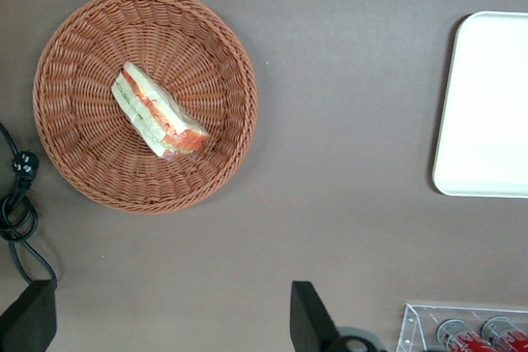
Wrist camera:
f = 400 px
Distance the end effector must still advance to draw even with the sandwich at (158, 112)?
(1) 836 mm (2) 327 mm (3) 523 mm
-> 2
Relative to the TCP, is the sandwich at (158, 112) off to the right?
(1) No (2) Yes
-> 1
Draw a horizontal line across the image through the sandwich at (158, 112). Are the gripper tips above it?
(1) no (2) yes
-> 1
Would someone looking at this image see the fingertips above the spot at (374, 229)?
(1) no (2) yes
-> 1
